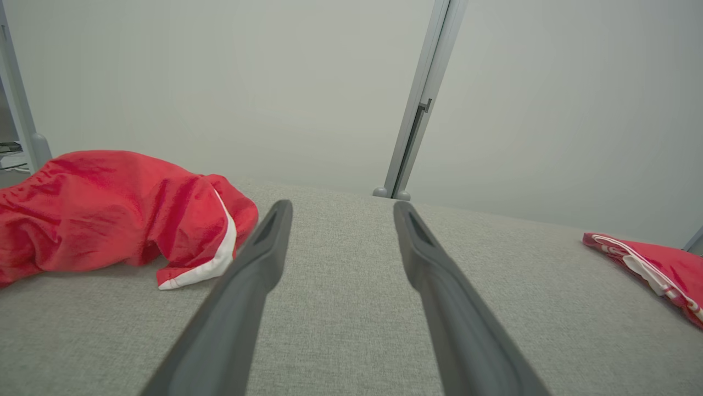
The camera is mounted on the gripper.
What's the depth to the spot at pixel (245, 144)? 28.4 in.
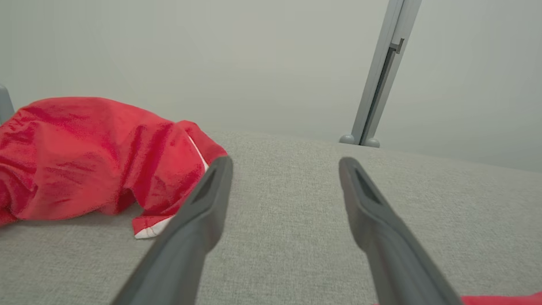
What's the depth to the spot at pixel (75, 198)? 9.5 in.
